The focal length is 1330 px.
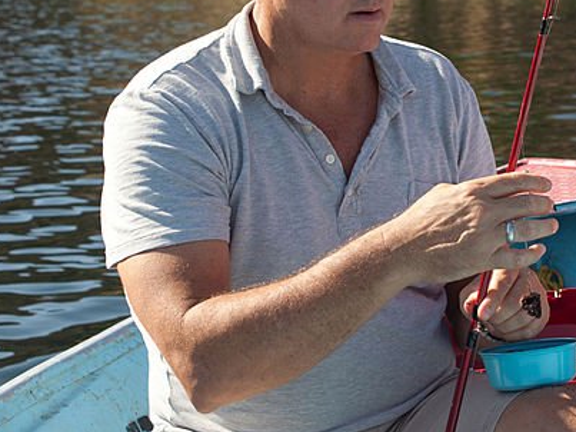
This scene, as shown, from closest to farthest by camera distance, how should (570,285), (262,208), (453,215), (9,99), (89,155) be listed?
(453,215) < (262,208) < (570,285) < (89,155) < (9,99)

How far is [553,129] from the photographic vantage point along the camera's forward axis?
37.9 feet

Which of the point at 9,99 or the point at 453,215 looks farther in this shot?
the point at 9,99

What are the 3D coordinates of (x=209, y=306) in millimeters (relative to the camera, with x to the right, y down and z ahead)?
(-130, 152, 2299)

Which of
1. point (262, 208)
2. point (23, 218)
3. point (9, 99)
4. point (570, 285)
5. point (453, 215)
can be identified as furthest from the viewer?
point (9, 99)

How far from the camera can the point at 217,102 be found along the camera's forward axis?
8.53 feet

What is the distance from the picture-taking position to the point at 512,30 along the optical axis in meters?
19.2

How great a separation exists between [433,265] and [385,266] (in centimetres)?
8

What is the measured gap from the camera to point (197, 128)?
100 inches

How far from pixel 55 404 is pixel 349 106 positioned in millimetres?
1231

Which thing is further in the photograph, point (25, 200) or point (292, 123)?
point (25, 200)

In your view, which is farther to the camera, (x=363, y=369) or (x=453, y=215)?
(x=363, y=369)

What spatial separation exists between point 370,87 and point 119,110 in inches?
21.8

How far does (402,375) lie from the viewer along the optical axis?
2.69 m

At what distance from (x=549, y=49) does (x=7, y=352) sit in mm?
11639

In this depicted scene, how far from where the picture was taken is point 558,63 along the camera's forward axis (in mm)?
15585

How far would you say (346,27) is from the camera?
2634 millimetres

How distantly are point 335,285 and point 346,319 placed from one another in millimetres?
62

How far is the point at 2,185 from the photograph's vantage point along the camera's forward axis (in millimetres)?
10137

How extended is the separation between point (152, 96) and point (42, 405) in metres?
1.19

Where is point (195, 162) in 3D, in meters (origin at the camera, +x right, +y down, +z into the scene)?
(-0.17, -0.10, 2.50)

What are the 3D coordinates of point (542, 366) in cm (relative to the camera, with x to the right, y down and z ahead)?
(49, 29, 255)

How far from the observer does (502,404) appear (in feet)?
8.34
